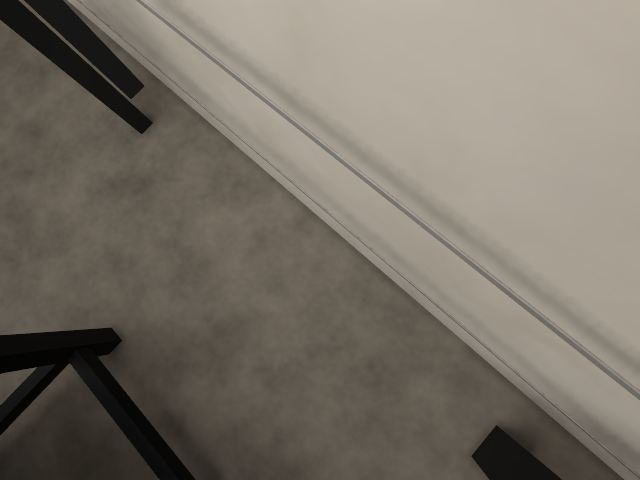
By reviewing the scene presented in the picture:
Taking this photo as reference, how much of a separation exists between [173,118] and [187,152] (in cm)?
25.9

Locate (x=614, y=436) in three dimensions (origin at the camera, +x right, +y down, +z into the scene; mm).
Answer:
(848, 566, 946)

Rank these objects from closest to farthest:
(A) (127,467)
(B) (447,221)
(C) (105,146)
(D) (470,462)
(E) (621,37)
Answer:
(E) (621,37)
(B) (447,221)
(D) (470,462)
(A) (127,467)
(C) (105,146)

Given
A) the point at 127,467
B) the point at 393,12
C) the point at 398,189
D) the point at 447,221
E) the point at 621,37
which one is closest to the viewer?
the point at 621,37

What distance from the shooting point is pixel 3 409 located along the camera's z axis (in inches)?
57.90

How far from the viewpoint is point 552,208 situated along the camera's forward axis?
1.198 ft

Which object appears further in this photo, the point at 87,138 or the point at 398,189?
the point at 87,138

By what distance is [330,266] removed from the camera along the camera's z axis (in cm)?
171.9

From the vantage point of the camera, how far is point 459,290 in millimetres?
909

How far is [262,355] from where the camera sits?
5.459 feet

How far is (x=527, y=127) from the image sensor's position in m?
0.30

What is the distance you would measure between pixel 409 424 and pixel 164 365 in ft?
4.12

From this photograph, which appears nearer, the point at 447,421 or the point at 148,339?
the point at 447,421

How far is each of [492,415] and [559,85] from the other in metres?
1.66

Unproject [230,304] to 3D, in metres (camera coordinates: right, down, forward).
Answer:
(-0.473, 0.341, 1.737)

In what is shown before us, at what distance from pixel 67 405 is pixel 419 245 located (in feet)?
6.57

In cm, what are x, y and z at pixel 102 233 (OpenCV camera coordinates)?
(-126.6, -3.8, 191.2)

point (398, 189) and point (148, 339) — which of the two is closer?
point (398, 189)

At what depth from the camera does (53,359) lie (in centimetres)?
141.2

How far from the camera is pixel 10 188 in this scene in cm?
205.1

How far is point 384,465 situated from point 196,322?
114.3 centimetres

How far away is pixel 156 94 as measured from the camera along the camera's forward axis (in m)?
2.07

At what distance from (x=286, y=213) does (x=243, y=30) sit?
1.25 metres
